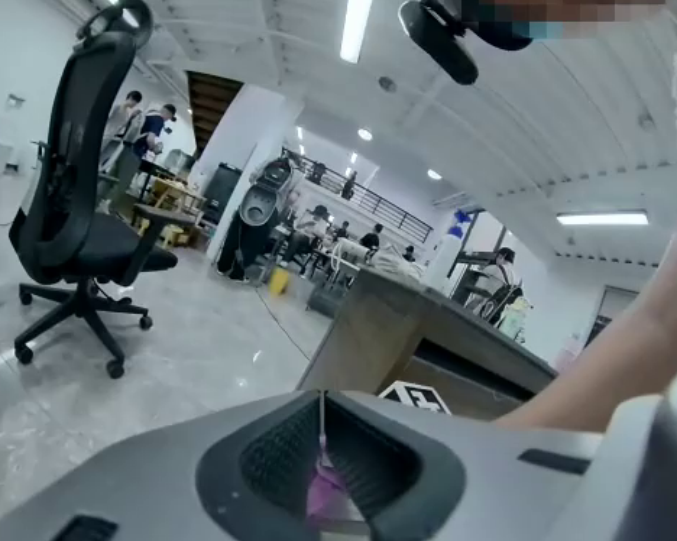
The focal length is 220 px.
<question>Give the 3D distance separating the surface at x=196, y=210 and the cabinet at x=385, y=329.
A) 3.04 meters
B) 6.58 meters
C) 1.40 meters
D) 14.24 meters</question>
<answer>A</answer>
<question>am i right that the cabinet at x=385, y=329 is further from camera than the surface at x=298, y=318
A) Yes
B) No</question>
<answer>B</answer>
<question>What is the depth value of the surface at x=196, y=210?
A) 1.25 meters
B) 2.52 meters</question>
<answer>B</answer>
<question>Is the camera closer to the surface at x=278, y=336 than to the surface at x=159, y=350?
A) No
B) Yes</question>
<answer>A</answer>
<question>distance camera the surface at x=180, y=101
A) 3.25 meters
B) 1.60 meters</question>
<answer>A</answer>
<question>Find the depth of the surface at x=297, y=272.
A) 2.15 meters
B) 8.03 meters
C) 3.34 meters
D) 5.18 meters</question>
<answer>C</answer>
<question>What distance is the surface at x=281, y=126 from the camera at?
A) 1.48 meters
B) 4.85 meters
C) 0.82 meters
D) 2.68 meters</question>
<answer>D</answer>
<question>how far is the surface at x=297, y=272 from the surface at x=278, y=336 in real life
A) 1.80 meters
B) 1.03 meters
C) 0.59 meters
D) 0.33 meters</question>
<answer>A</answer>
